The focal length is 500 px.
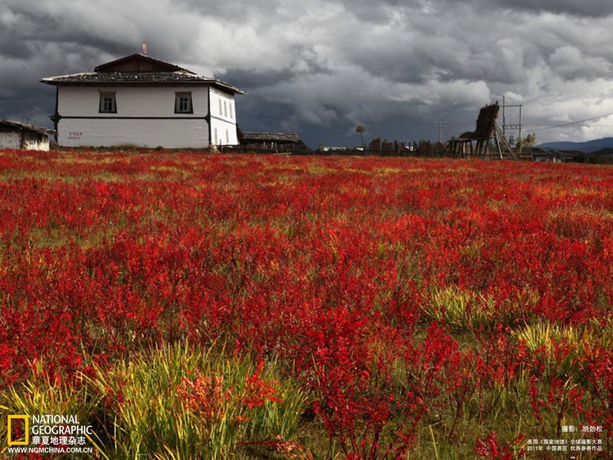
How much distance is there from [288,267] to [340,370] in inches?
98.9

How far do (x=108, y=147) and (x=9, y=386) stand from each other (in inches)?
1777

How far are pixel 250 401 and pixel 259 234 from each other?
12.9 feet

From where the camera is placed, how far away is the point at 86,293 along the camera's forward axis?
3613mm

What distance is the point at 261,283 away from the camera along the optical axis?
4.43 metres

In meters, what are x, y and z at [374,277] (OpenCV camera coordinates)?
(0.65, 0.46, 4.80)

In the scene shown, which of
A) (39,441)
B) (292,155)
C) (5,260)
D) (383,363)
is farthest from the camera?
(292,155)

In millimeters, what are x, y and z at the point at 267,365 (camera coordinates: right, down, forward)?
(-231, 809, 2988)

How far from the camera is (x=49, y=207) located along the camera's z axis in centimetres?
747

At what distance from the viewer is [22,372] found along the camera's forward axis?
2.69 metres

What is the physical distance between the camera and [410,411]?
8.11ft

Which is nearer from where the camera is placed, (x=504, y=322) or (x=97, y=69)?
(x=504, y=322)

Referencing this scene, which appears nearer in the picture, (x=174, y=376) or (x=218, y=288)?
(x=174, y=376)

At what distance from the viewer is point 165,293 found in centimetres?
381

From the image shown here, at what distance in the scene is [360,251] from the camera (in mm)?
5422

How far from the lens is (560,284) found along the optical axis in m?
4.37

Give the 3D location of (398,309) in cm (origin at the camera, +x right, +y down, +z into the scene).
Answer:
(73, 63, 395)

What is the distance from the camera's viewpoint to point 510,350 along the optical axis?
10.5 feet

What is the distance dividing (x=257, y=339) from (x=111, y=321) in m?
1.02

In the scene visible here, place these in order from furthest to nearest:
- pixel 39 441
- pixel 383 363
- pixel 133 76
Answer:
pixel 133 76 > pixel 383 363 > pixel 39 441

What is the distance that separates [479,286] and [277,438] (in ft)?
10.2

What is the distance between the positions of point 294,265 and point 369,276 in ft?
2.51
